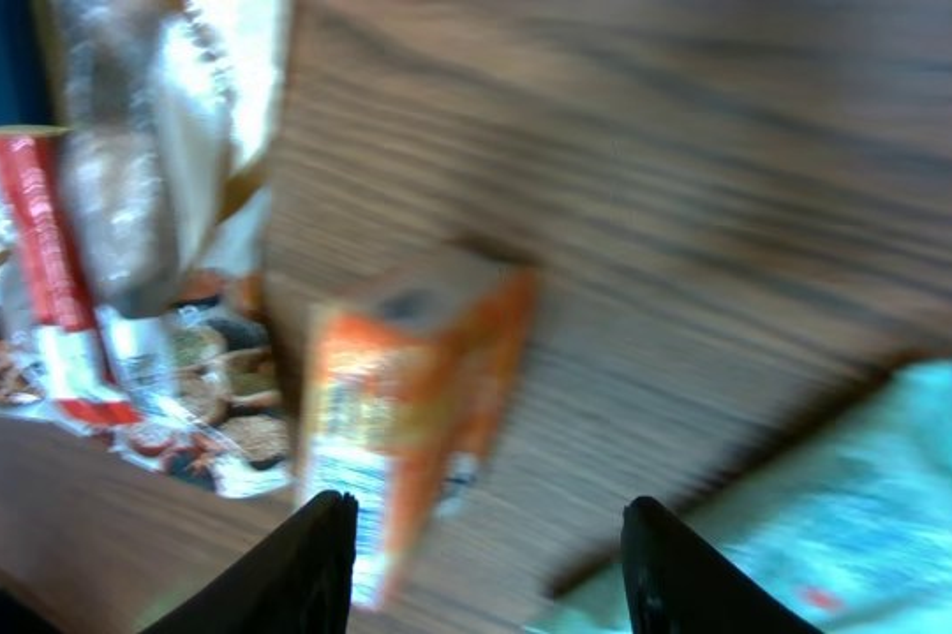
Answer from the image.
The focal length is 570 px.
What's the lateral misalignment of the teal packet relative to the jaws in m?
0.074 right

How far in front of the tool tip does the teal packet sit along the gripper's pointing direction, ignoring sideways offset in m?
0.008

